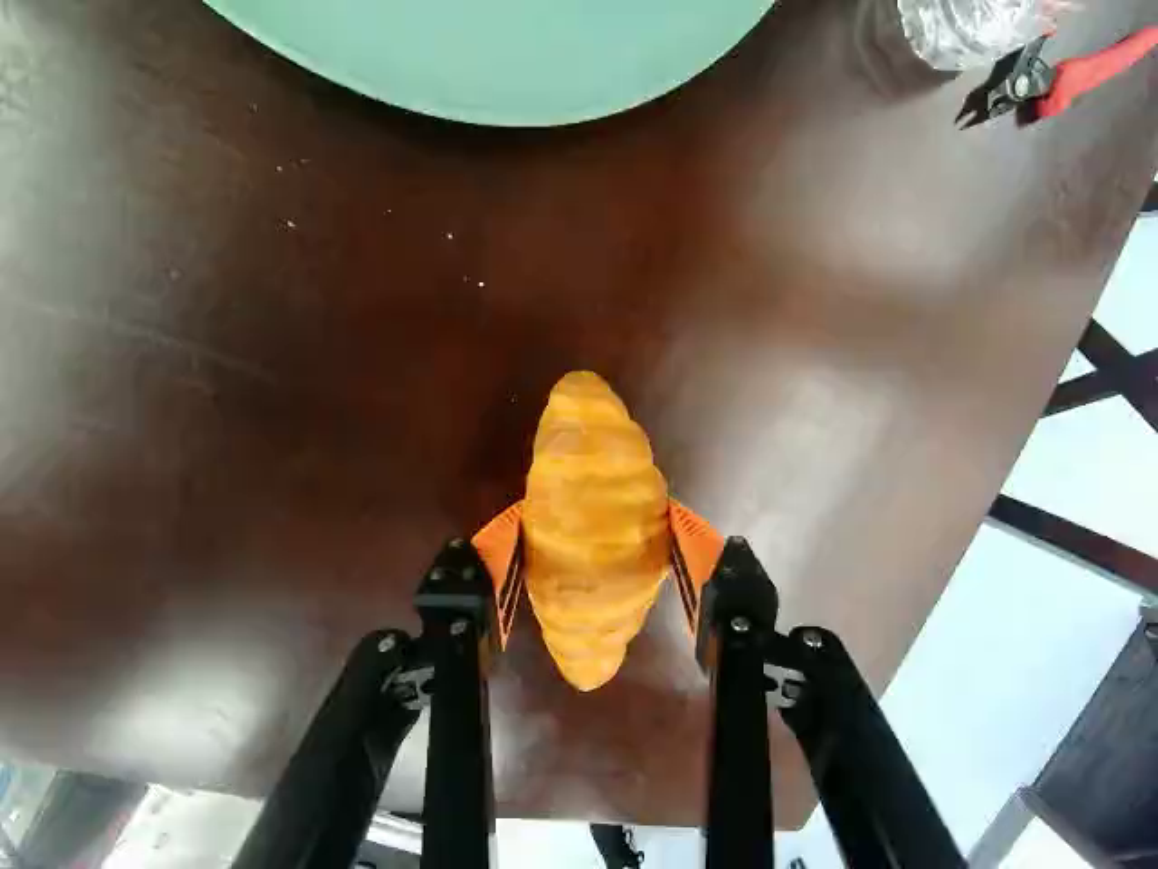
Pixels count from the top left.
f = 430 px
Looking at the croissant, how wide is it in cm? Answer: About 5.7 centimetres.
how long the croissant in real life
(in cm) Answer: About 13.8 centimetres.
